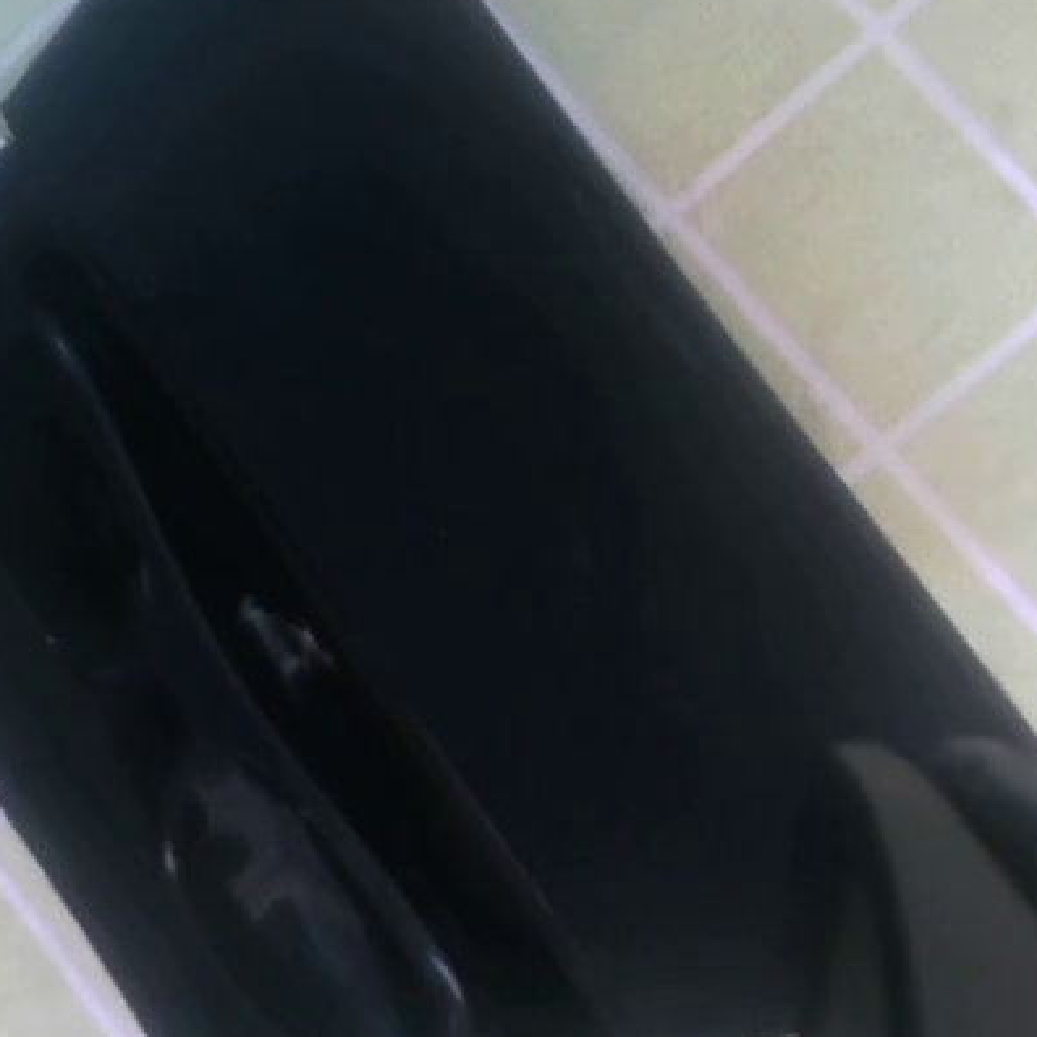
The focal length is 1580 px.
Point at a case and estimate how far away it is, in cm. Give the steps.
Position in the image: (559, 443)
Edges: (14, 820), (699, 303)
Apparent size = √((699 − 14)² + (820 − 303)²) = 858 px
Real size ≈ 12.4 cm
Depth = focal length × real size / apparent size = 1580 × 12.4 / 858 = 22.8 cm
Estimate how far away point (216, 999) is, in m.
0.235
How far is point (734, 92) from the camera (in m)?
0.243
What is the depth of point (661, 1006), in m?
0.218
